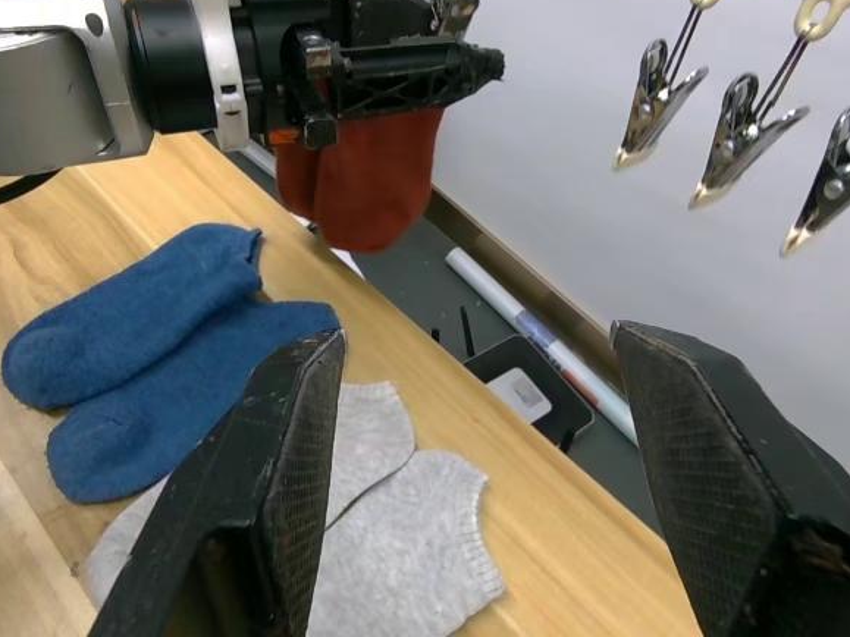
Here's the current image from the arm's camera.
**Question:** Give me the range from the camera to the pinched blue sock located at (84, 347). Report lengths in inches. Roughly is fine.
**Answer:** 15

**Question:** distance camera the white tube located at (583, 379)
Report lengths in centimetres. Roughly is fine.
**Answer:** 116

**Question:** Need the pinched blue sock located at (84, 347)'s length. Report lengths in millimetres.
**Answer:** 189

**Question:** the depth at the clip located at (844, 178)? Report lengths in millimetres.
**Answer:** 251

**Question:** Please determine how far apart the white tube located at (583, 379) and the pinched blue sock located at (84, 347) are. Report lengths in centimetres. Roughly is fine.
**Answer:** 96

